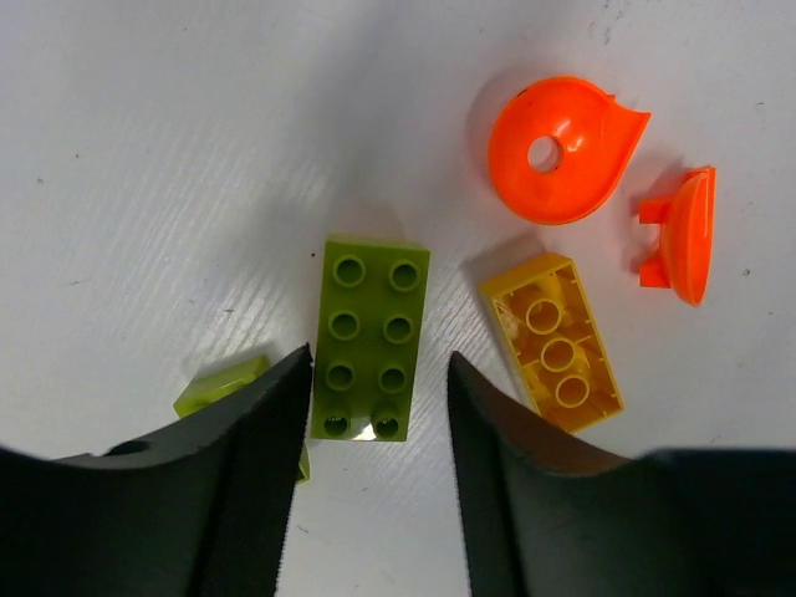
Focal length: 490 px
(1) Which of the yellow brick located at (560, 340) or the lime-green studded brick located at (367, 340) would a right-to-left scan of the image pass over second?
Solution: The lime-green studded brick
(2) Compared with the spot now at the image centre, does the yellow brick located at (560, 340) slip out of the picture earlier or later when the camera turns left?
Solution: Earlier
